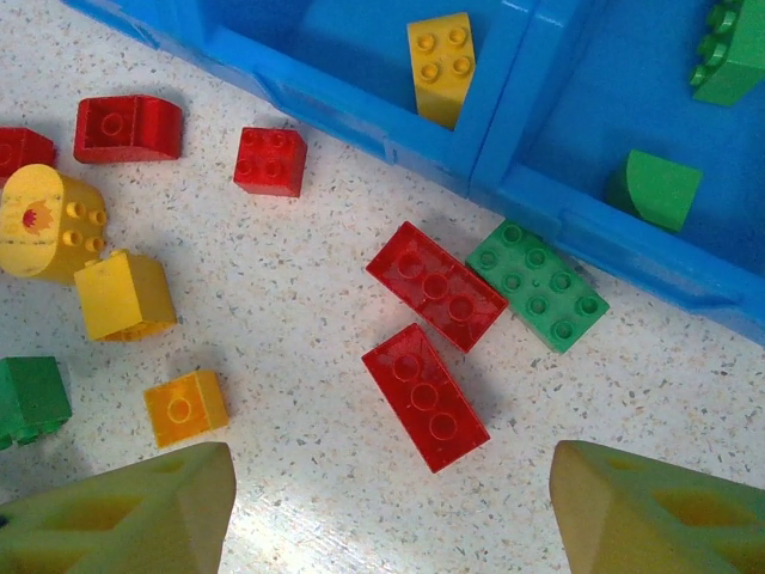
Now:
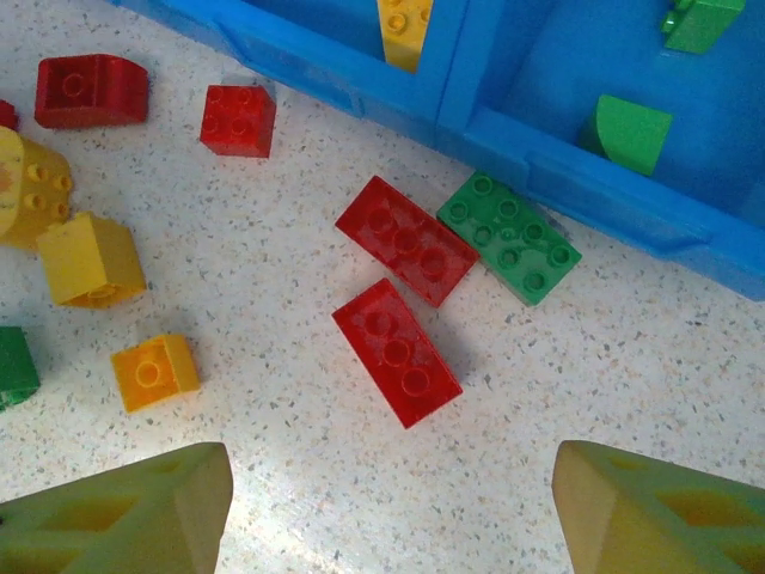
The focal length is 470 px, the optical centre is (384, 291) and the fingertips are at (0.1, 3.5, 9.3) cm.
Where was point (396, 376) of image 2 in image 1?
[424, 420]
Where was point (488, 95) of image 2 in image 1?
[522, 151]
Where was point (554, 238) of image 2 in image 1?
[582, 288]
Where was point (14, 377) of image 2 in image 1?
[48, 406]
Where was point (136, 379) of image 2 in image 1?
[168, 415]
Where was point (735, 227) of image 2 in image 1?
[761, 287]
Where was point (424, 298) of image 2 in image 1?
[451, 341]
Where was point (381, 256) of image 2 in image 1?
[410, 299]
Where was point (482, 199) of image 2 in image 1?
[511, 247]
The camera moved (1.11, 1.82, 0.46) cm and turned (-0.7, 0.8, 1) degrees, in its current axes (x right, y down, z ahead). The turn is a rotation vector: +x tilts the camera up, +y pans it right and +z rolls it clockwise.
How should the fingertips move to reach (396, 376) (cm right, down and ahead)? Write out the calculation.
Match in image 1: (424, 420)
Lens distortion: small
Without the rotation = (424, 420) rotated by (0.7, -0.8, -1) degrees = (419, 413)
Shift in y = 413 - 376 = 37 px
Pixels from centre = 413 - 291 = 122 px
Depth = (focal length * move down - pixels from centre * move ahead) / shift = (470 * 1.82 - 122 * 0.46) / 37 = (855.4 - 56.12) / 37 = 799.28 / 37 = 21.6 cm
Right of the camera = (x - centre x) * depth / focal length = (396 - 384) * 21.6 / 470 = 0.6 cm
Down from the camera = (y - centre y) * depth / focal length = (376 - 291) * 21.6 / 470 = 3.9 cm
From the fingertips = (right, down, depth) - fingertips = (0.6, 3.9, 21.6) - (0.1, 3.5, 9.3) = (0.5, 0.4, 12.3) cm
Would closing now pinch that exact spot? no
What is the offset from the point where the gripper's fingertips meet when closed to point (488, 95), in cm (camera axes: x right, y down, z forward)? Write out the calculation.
Match in image 1: (522, 151)
Lens distortion: small
Without the rotation = (522, 151) rotated by (0.7, -0.8, -1) degrees = (513, 143)
Shift in y = 143 - 95 = 48 px
Pixels from centre = 143 - 291 = -148 px
Depth = (focal length * move down - pixels from centre * move ahead) / shift = (470 * 1.82 - (-148) * 0.46) / 48 = (855.4 - (-68.08)) / 48 = 923.48 / 48 = 19.2 cm
Right of the camera = (x - centre x) * depth / focal length = (488 - 384) * 19.2 / 470 = 4.2 cm
Down from the camera = (y - centre y) * depth / focal length = (95 - 291) * 19.2 / 470 = -8.0 cm
From the fingertips = (right, down, depth) - fingertips = (4.2, -8.0, 19.2) - (0.1, 3.5, 9.3) = (4.1, -11.5, 9.9) cm
Would closing now pinch that exact spot? no
